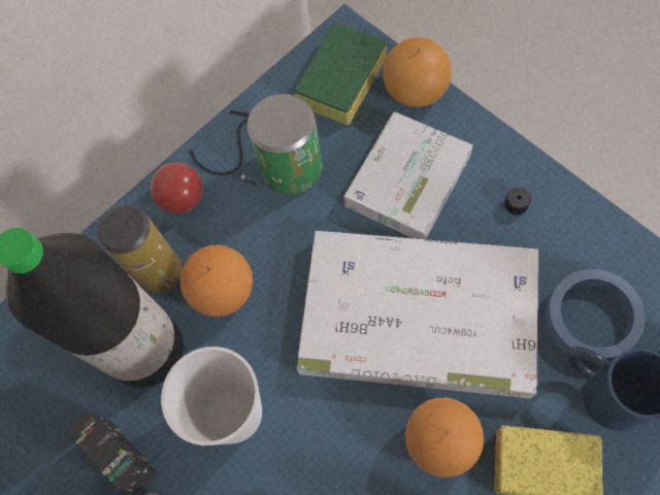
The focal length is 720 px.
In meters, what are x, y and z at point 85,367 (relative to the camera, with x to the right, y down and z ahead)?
(-0.274, 0.134, 0.804)

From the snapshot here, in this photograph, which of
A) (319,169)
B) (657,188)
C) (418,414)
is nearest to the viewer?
(418,414)

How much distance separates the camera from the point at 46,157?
87.6 centimetres

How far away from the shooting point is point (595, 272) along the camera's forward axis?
0.78 m

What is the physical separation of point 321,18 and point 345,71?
1244mm

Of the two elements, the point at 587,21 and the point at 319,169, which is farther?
the point at 587,21

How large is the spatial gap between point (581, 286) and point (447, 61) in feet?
0.99

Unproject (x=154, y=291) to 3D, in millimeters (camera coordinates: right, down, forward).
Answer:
(-201, 50, 820)

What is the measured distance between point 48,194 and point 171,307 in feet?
0.82

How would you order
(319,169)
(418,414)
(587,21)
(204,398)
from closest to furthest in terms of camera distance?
1. (418,414)
2. (204,398)
3. (319,169)
4. (587,21)

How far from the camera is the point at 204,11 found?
3.000 ft

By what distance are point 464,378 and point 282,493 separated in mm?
222

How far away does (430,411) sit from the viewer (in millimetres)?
698

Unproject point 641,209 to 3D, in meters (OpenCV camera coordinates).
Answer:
(0.768, -0.093, 1.769)

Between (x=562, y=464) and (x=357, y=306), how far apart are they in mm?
257

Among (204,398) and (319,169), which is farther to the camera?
(319,169)

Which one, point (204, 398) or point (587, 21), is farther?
point (587, 21)

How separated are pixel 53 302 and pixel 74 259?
0.04 meters

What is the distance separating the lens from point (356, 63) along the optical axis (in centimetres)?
88.9

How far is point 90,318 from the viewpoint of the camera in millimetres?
578

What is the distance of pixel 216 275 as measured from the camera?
75.7 centimetres

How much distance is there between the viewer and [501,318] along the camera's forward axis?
0.76 m

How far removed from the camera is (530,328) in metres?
0.76
